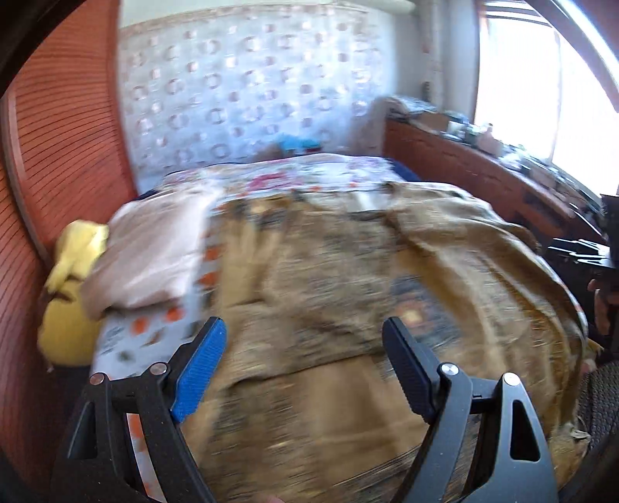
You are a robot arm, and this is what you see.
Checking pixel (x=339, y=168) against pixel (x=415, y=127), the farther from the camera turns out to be pixel (x=415, y=127).
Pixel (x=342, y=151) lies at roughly 6.7 ft from the camera.
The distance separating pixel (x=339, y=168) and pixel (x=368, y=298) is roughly 3.8 ft.
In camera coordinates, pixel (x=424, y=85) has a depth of 5.4 ft.
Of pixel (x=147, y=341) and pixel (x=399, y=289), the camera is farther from pixel (x=399, y=289).
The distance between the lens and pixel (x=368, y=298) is 0.7 ft.
